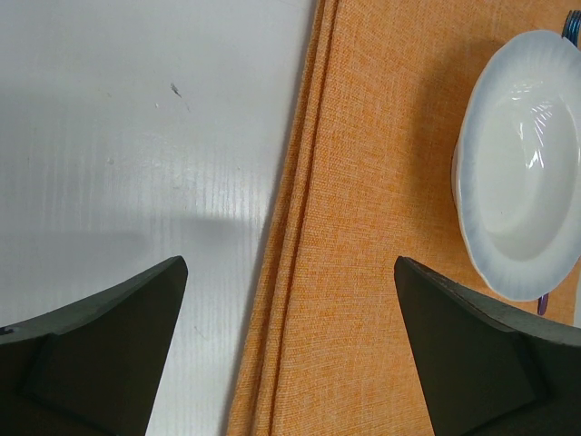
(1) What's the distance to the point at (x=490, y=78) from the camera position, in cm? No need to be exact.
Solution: 24 cm
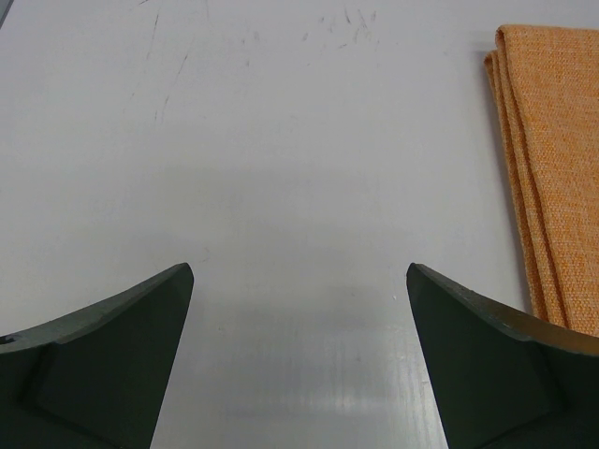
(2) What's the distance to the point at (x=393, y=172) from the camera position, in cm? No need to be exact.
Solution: 22 cm
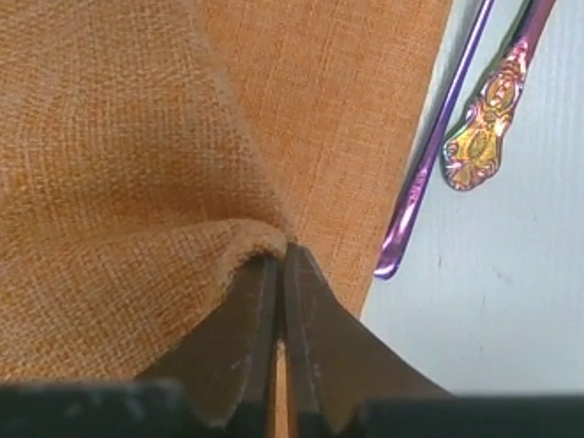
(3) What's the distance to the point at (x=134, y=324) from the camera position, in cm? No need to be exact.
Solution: 14 cm
